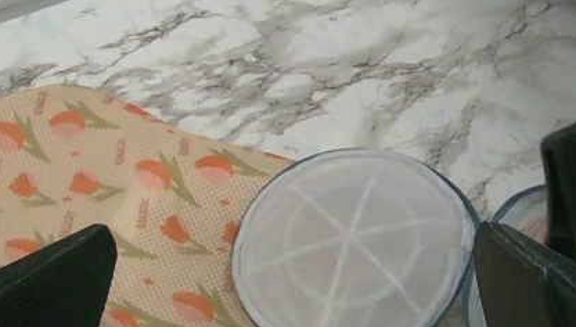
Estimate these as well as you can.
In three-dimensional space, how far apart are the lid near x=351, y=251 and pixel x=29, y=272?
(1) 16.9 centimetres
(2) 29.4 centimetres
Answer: 2
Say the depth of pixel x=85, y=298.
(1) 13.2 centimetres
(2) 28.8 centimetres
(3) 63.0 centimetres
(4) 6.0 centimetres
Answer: 1
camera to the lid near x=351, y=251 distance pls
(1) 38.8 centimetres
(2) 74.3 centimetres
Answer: 1
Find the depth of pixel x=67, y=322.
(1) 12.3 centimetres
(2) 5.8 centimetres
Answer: 1
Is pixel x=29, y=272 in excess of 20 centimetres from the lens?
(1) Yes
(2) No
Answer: 2
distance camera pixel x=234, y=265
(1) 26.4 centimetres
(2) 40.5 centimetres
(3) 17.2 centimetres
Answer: 2
